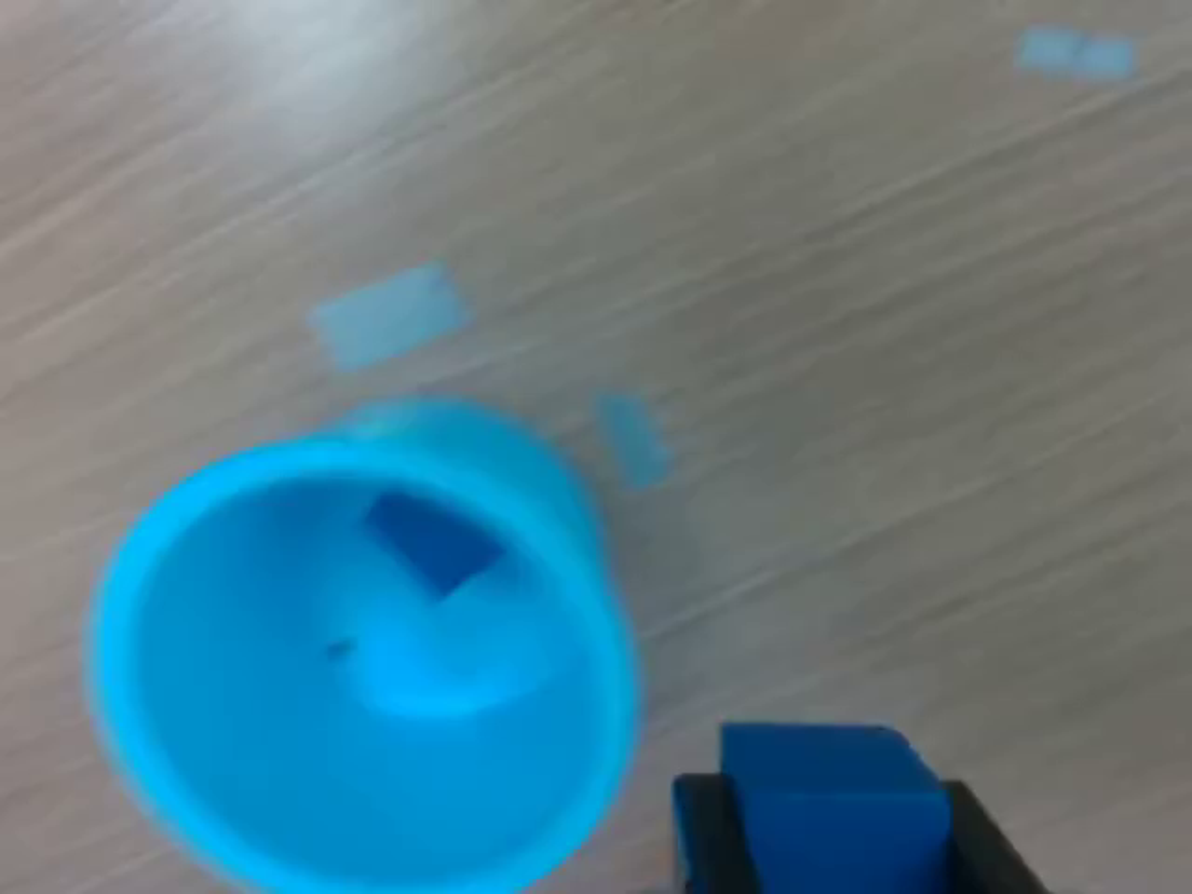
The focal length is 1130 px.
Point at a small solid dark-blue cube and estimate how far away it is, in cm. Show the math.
Position in the image: (824, 799)
Opposite edges: (740, 809), (947, 809)
Size in pixels = 947 - 740 = 207 px
Actual size: about 2.5 cm
Distance from the camera = focal length * actual size / size in pixels = 1130 * 2.5 / 207 = 13.6 cm
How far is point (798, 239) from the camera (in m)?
0.253
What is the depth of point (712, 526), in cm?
27.4
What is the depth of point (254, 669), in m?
0.255
